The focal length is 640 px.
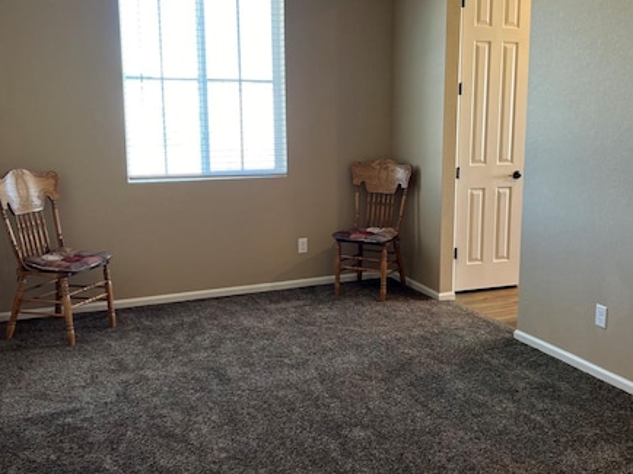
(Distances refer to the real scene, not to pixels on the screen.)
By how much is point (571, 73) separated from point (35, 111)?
3.25m

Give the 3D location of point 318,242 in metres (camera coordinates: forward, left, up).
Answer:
(5.05, -0.02, -0.04)

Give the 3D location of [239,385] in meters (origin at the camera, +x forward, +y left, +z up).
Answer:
(3.27, 0.38, -0.74)

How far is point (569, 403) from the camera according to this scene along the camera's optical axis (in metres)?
2.96

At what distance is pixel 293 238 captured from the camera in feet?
16.3

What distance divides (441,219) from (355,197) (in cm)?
81

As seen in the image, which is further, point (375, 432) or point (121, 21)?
point (121, 21)

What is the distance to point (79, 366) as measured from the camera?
11.7 ft

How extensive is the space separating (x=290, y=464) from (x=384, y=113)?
10.5 ft

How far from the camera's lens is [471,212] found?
468 centimetres

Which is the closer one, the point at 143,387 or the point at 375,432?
the point at 375,432

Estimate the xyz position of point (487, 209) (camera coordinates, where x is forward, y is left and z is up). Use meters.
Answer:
(4.73, -1.29, 0.21)

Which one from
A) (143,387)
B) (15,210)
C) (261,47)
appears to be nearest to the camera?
(143,387)

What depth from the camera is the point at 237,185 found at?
15.5ft

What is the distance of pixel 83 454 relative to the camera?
267cm

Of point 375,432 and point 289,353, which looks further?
point 289,353

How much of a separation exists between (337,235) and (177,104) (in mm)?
1465

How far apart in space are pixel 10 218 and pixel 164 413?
6.29 ft

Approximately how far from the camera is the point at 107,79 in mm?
4288

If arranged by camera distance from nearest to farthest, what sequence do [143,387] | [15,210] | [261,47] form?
1. [143,387]
2. [15,210]
3. [261,47]

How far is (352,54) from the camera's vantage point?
16.0ft

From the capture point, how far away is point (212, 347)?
12.4ft

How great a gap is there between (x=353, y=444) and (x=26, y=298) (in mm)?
2594
